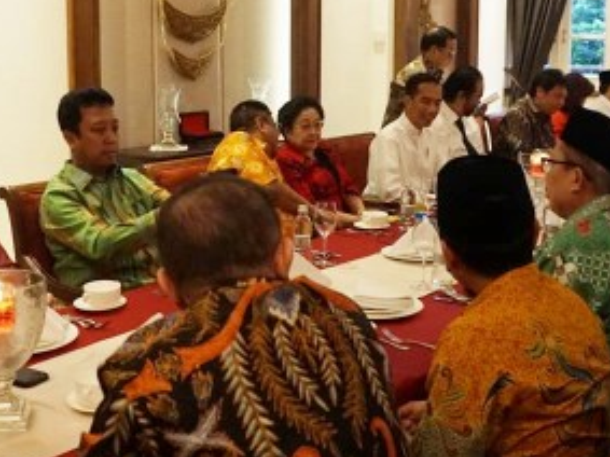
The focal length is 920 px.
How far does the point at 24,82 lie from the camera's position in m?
3.89

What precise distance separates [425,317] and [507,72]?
7836mm

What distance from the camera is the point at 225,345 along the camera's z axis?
107 centimetres

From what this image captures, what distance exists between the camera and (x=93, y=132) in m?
2.80

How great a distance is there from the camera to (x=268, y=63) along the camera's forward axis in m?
5.70

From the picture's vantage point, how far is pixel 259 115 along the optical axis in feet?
12.0

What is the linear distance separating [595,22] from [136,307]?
807cm

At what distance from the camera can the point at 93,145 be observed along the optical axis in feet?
9.23

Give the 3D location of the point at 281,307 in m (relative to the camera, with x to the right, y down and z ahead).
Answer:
(-0.03, 0.09, 1.12)

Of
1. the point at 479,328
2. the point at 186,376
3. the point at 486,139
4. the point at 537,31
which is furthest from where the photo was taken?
the point at 537,31

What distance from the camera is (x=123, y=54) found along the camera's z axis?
184 inches

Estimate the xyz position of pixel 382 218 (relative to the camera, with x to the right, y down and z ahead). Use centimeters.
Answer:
(28, -4, 333)

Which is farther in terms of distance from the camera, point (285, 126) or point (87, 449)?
point (285, 126)

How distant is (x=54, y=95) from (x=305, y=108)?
1.13 m

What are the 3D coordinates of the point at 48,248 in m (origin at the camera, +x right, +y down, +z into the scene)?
(-0.82, 0.07, 2.91)

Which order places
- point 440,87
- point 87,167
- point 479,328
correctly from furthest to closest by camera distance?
point 440,87, point 87,167, point 479,328

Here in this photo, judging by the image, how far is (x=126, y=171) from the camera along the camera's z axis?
9.96 ft

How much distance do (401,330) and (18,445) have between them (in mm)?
956

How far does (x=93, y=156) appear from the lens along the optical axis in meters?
2.83

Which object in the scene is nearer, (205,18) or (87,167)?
(87,167)

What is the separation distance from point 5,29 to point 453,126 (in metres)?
2.38

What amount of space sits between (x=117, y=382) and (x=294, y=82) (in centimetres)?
467

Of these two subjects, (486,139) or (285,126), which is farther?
(486,139)
